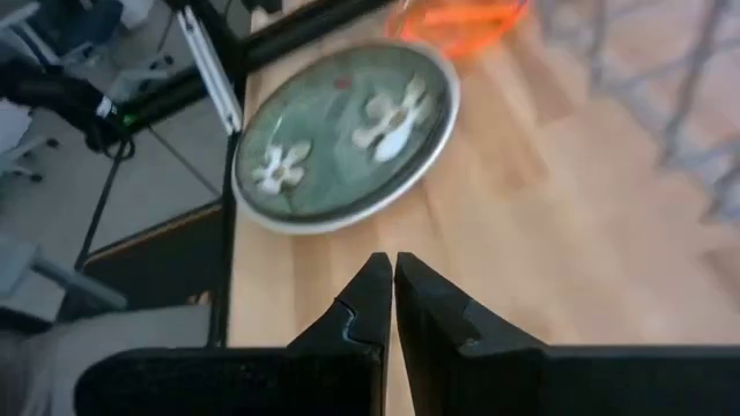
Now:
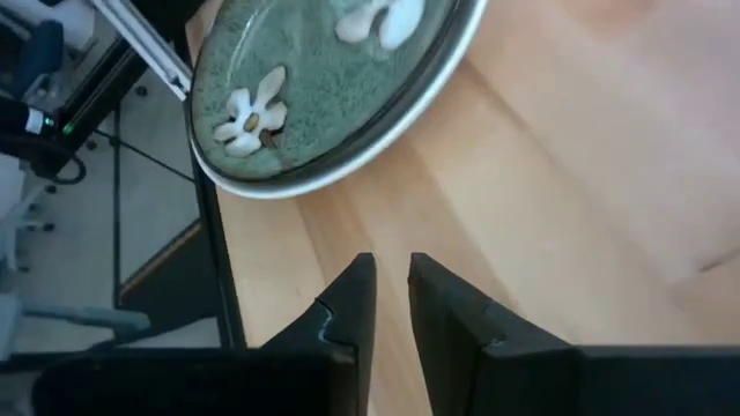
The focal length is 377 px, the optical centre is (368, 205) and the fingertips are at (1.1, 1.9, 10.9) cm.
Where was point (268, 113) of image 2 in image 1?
[290, 171]
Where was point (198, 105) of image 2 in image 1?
[245, 149]
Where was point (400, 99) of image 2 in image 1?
[376, 194]
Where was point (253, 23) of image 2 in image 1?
[299, 104]
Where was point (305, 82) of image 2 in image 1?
[322, 160]
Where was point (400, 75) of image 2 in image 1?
[380, 180]
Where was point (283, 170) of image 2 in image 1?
[291, 215]
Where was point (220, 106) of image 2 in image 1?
[259, 154]
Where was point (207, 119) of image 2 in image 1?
[249, 161]
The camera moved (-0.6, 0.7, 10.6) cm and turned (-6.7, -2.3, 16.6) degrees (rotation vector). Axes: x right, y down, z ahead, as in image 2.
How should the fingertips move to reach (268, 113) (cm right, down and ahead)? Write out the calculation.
Match in image 1: (290, 171)
Lens distortion: small
With the camera's turn undone = (290, 171) rotated by (6.7, 2.3, -16.6) degrees = (292, 149)
Disparity in y = 149 − 113 = 36 px
Pixels from centre = 149 − 205 = -56 px
Depth = (focal length × move down − pixels from centre × move ahead) ÷ disparity = (377 × 0.7 − (-56) × 10.6) ÷ 36 = (263.9 − (-593.6)) ÷ 36 = 857.5 ÷ 36 = 23.8 cm
Right of the camera = (x − centre x) × depth ÷ focal length = (268 − 368) × 23.8 ÷ 377 = -6.3 cm
Down from the camera = (y − centre y) × depth ÷ focal length = (113 − 205) × 23.8 ÷ 377 = -5.8 cm
Offset = (right, down, depth) − fingertips = (-6.3, -5.8, 23.8) − (1.1, 1.9, 10.9) = (-7.4, -7.7, 12.9) cm
Between the fingers? no
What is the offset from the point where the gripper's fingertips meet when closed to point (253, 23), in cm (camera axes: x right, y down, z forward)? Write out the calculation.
Match in image 1: (299, 104)
Lens distortion: small
With the camera's turn undone = (299, 104) rotated by (6.7, 2.3, -16.6) degrees = (279, 80)
Disparity in y = 80 − 23 = 57 px
Pixels from centre = 80 − 205 = -125 px
Depth = (focal length × move down − pixels from centre × move ahead) ÷ disparity = (377 × 0.7 − (-125) × 10.6) ÷ 57 = (263.9 − (-1325)) ÷ 57 = 1588.9 ÷ 57 = 27.9 cm
Right of the camera = (x − centre x) × depth ÷ focal length = (253 − 368) × 27.9 ÷ 377 = -8.5 cm
Down from the camera = (y − centre y) × depth ÷ focal length = (23 − 205) × 27.9 ÷ 377 = -13.5 cm
Offset = (right, down, depth) − fingertips = (-8.5, -13.5, 27.9) − (1.1, 1.9, 10.9) = (-9.6, -15.4, 17.0) cm
Between the fingers? no
